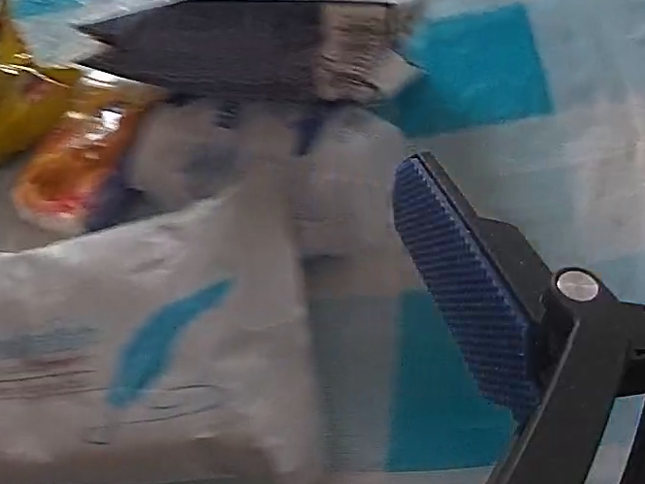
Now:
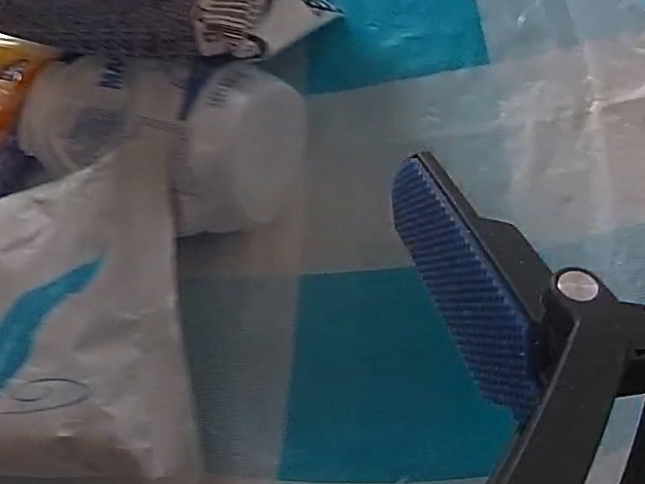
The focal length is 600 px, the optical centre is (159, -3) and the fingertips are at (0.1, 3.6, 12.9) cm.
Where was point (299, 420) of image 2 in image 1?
[405, 418]
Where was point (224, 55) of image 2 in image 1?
[345, 100]
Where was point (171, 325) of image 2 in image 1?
[300, 334]
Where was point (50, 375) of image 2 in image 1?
[190, 383]
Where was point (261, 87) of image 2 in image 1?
[375, 129]
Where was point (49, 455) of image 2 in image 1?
[182, 459]
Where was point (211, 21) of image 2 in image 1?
[336, 69]
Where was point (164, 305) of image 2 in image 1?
[292, 317]
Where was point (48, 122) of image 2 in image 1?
[160, 158]
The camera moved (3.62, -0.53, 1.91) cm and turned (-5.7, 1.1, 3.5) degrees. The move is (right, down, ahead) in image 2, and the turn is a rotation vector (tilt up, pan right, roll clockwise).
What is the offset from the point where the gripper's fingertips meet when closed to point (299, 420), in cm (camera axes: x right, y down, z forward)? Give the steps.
Same point in image 1: (405, 418)
Lens distortion: too large to triangulate
Depth by eye ≈ 11.3 cm
Right of the camera ≈ 3.3 cm
Down from the camera ≈ 10.0 cm
Offset = (right, down, depth) - fingertips = (3.3, 10.0, 11.3) - (0.1, 3.6, 12.9) = (3.2, 6.4, -1.6) cm
Between the fingers? no
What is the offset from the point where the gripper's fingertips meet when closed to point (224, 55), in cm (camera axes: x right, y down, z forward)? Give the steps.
Same point in image 1: (345, 100)
Lens distortion: too large to triangulate
Depth by eye ≈ 16.1 cm
Right of the camera = (x - centre x) × depth / focal length = (224 - 159) × 16.1 / 600 = 1.7 cm
Down from the camera = (y - centre y) × depth / focal length = (55 - (-3)) × 16.1 / 600 = 1.6 cm
Offset = (right, down, depth) - fingertips = (1.7, 1.6, 16.1) - (0.1, 3.6, 12.9) = (1.6, -2.0, 3.2) cm
Between the fingers? no
